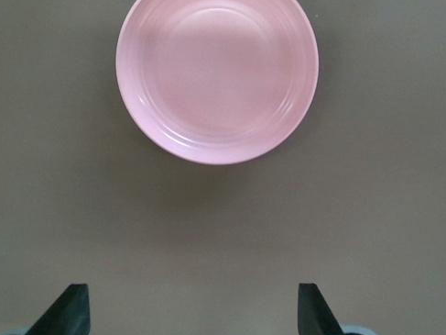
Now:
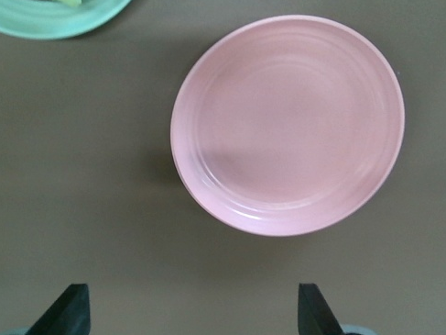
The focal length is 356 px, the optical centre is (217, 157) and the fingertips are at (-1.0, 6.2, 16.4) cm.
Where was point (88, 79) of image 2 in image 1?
[47, 24]
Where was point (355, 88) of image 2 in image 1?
[276, 28]
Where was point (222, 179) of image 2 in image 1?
[169, 115]
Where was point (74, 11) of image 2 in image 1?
out of view
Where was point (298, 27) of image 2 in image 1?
out of view
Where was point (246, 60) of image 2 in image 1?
[179, 4]
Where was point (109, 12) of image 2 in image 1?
out of view
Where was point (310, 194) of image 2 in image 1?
[247, 128]
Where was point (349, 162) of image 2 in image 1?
[278, 97]
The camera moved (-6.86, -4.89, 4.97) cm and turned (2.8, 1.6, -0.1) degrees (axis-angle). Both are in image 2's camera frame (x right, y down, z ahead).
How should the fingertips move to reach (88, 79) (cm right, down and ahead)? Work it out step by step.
Same point in image 1: (47, 24)
Lens distortion: small
With the camera's turn undone = (47, 24) rotated by (-2.8, -1.6, 0.1) degrees = (38, 42)
Parallax in x = 38 − 88 = -50 px
Pixels from centre = 38 − 217 = -179 px
Depth = (focal length × move right − pixels from centre × move ahead) ÷ parallax = (356 × (-6.86) − (-179) × 4.97) ÷ (-50) = (-2442.16 − (-889.63)) ÷ (-50) = -1552.53 ÷ (-50) = 31.1 cm
Right of the camera = (x − centre x) × depth ÷ focal length = (88 − 217) × 31.1 ÷ 356 = -11.3 cm
Down from the camera = (y − centre y) × depth ÷ focal length = (79 − 157) × 31.1 ÷ 356 = -6.8 cm
Offset = (right, down, depth) − fingertips = (-11.3, -6.8, 31.1) − (-1.0, 6.2, 16.4) = (-10.3, -13.0, 14.7) cm
Between the fingers? no
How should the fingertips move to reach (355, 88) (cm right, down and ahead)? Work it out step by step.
Same point in image 1: (276, 28)
Lens distortion: small
With the camera's turn undone = (276, 28) rotated by (-2.8, -1.6, 0.1) degrees = (265, 48)
Parallax in x = 265 − 355 = -90 px
Pixels from centre = 265 − 217 = 48 px
Depth = (focal length × move right − pixels from centre × move ahead) ÷ parallax = (356 × (-6.86) − 48 × 4.97) ÷ (-90) = (-2442.16 − 238.56) ÷ (-90) = -2680.72 ÷ (-90) = 29.8 cm
Right of the camera ≈ 11.7 cm
Down from the camera ≈ -5.8 cm
Offset = (right, down, depth) − fingertips = (11.7, -5.8, 29.8) − (-1.0, 6.2, 16.4) = (12.7, -12.0, 13.4) cm
Between the fingers? no
